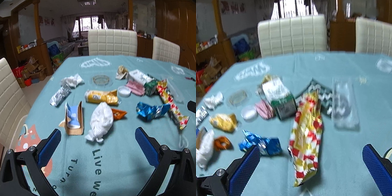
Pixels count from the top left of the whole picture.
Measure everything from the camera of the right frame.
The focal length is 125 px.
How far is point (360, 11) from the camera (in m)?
1.599
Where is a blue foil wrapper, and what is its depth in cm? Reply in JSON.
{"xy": [261, 143], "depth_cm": 19.1}
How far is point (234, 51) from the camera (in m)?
2.103
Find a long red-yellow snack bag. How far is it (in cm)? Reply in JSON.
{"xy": [307, 132], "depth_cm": 22.2}
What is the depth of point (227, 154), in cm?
20.2
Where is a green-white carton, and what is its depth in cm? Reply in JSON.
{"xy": [281, 98], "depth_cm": 25.8}
